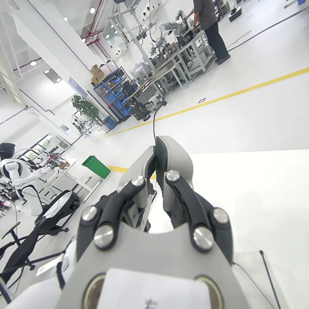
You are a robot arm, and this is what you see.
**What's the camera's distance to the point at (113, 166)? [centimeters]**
279.7

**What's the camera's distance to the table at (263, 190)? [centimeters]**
30.4

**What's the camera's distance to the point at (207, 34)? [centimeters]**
258.0

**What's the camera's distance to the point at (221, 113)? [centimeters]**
173.9

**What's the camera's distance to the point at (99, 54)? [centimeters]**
590.1

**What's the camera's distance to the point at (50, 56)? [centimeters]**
404.5

